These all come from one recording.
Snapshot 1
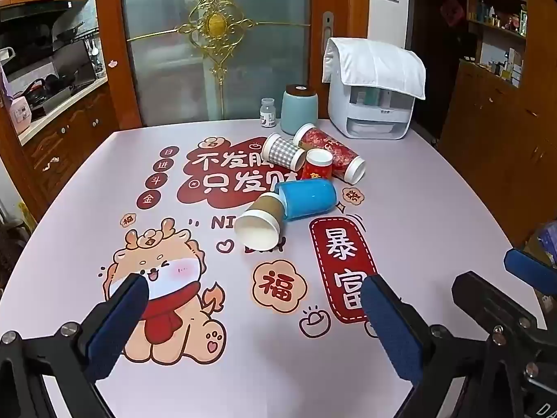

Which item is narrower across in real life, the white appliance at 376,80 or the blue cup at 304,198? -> the blue cup
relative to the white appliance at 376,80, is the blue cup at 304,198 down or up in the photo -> down
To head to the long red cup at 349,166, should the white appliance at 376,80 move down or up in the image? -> down
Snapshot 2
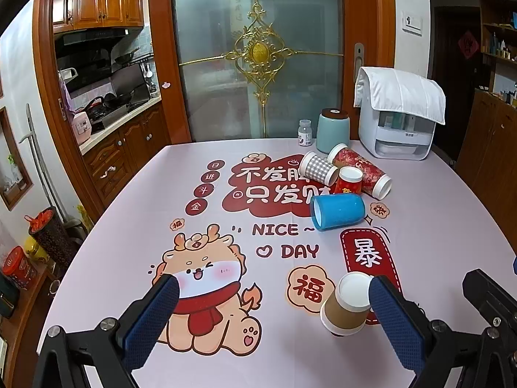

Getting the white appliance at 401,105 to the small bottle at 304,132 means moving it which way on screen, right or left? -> left
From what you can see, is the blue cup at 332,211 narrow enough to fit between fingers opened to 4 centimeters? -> no
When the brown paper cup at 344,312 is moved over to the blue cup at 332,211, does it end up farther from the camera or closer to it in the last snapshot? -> farther
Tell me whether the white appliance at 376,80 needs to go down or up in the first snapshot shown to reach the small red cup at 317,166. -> down
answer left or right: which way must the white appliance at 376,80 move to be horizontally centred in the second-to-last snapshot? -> left
